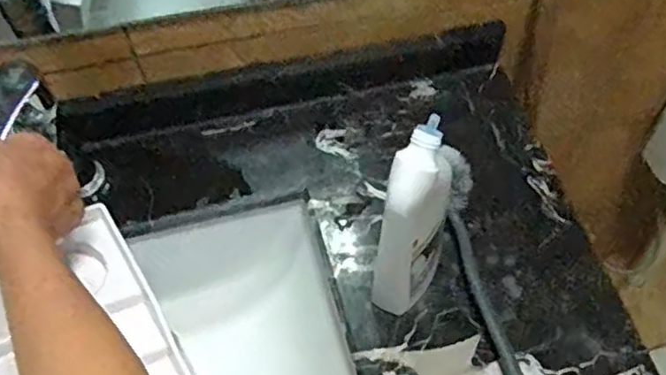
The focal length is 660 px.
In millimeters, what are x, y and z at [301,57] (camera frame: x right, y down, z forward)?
(-31, -138, 719)

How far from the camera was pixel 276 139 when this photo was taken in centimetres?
74.4

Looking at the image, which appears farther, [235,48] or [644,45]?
[644,45]

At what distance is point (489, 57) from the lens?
0.754 m

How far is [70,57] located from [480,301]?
447 millimetres

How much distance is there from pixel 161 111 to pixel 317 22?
0.189 m

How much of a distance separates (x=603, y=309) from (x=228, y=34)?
465 millimetres

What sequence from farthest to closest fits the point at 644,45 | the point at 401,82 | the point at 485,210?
1. the point at 644,45
2. the point at 401,82
3. the point at 485,210

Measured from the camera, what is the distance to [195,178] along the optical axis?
0.728 m

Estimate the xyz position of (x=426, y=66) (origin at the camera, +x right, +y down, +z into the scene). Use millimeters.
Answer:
(110, -138, 752)

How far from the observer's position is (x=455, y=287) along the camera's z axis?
0.629 metres

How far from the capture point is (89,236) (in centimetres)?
60.9

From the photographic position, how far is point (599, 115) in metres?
0.939

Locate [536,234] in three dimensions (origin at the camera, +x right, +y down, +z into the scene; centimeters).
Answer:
(21.3, 4.9, 65.9)

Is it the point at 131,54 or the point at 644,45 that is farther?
the point at 644,45

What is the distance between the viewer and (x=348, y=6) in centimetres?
68.3

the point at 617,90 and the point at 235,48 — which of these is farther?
the point at 617,90

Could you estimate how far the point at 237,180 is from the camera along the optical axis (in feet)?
2.390

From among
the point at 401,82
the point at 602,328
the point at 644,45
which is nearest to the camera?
the point at 602,328

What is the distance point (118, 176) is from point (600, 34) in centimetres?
59.0

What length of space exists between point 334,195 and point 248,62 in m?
0.167

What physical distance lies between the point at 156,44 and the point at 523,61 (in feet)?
1.375

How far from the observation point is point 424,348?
1.976 feet
